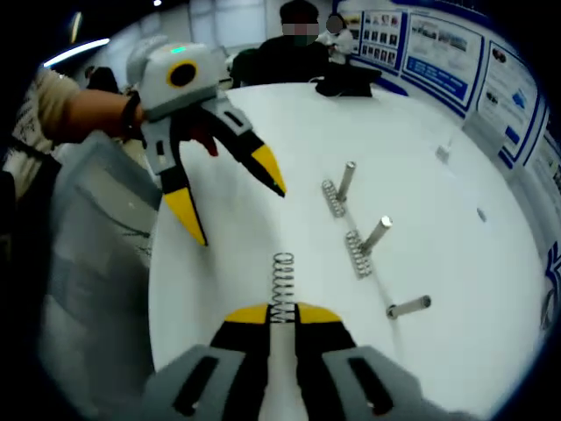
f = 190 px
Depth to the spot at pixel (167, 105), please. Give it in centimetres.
11.8 centimetres.
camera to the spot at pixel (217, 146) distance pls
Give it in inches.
12.0 inches.
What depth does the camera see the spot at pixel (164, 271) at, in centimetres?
17.4 centimetres.
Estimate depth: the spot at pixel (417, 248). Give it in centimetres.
18.9 centimetres.
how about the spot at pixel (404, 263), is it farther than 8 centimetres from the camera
Yes.
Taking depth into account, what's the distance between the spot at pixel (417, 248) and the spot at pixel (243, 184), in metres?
0.250 metres.
